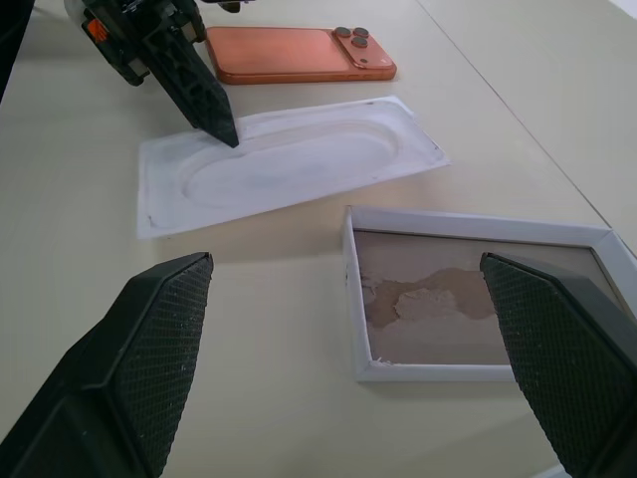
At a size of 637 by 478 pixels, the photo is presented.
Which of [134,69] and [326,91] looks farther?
[326,91]

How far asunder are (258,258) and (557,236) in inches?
7.74

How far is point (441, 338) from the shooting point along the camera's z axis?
195 mm

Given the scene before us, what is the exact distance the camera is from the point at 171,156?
24.1cm

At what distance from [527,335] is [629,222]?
27.8 cm

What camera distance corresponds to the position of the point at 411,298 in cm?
20.8

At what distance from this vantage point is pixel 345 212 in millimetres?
228

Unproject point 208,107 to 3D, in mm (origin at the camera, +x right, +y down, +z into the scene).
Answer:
(-64, -80, 238)

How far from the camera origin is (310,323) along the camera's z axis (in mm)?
190

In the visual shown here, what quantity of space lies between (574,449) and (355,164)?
220 millimetres

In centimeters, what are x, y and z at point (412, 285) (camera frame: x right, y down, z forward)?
(5.4, 2.5, 21.4)

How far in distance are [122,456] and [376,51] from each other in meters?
0.376

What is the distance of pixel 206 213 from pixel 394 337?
0.394ft

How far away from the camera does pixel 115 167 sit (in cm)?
22.9

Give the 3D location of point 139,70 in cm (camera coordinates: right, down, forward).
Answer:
(-10.4, -10.1, 23.3)

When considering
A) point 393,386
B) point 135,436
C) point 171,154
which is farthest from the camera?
point 171,154

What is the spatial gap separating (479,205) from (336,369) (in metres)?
0.158

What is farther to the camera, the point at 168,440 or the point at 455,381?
the point at 455,381

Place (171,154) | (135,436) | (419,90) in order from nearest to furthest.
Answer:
(135,436), (171,154), (419,90)

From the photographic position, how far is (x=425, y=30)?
1.440 feet

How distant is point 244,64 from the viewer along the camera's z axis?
31.1cm

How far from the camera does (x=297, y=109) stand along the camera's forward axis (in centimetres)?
29.8

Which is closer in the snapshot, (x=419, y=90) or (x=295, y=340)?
(x=295, y=340)
